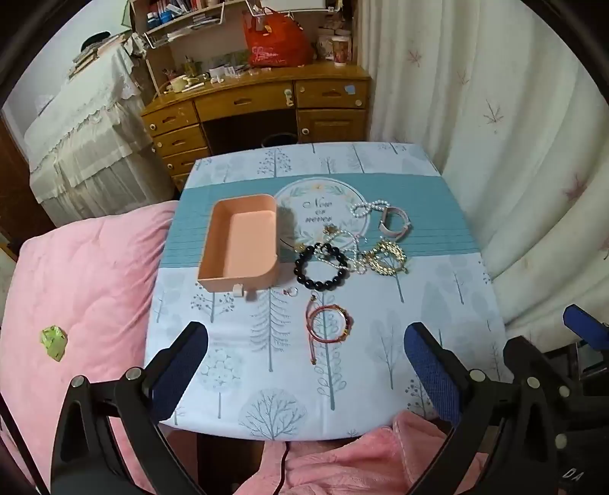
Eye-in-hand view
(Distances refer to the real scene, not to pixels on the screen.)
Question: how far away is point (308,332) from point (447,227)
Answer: 13.8 inches

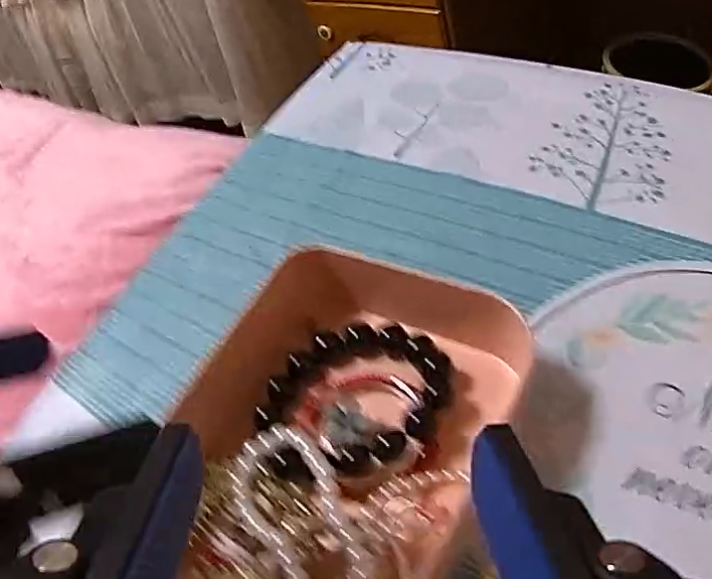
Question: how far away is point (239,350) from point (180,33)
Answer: 49.7 inches

